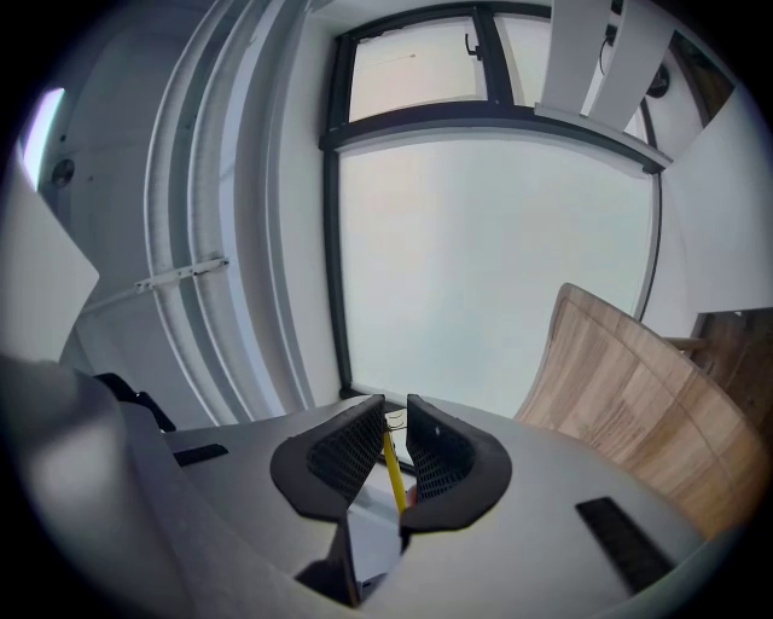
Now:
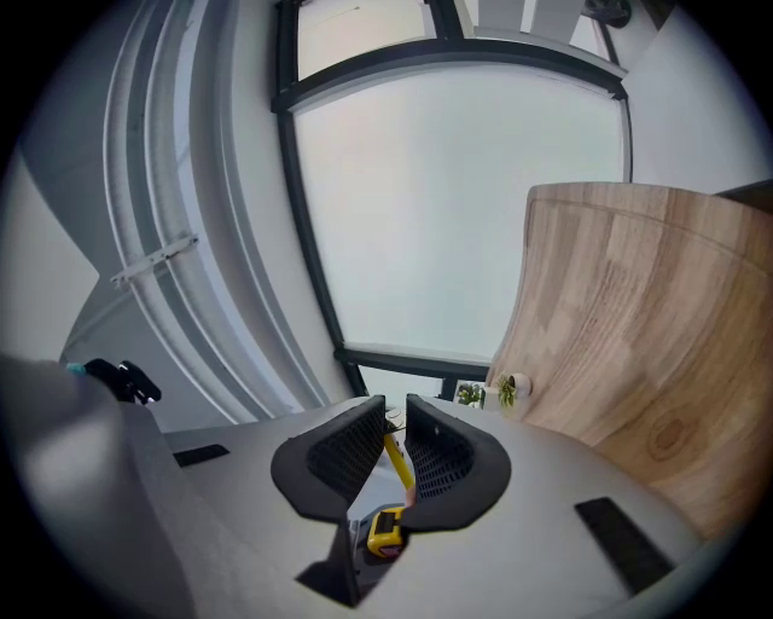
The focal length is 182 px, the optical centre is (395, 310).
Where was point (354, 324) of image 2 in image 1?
[366, 370]
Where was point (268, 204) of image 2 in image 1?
[303, 244]
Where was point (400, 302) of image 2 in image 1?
[415, 357]
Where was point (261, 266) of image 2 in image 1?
[286, 302]
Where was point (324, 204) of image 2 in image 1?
[356, 252]
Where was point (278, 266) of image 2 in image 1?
[303, 304]
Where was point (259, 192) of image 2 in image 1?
[296, 231]
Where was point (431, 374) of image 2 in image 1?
hidden
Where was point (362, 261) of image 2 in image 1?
[385, 312]
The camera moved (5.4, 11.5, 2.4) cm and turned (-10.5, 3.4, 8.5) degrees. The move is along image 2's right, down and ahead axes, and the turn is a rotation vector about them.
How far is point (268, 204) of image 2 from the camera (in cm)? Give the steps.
Same point in image 1: (303, 244)
Lens distortion: too large to triangulate
Depth by eye ≈ 71.7 cm
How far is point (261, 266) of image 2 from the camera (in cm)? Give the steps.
Same point in image 1: (286, 302)
Lens distortion: too large to triangulate
Depth by eye ≈ 77.0 cm
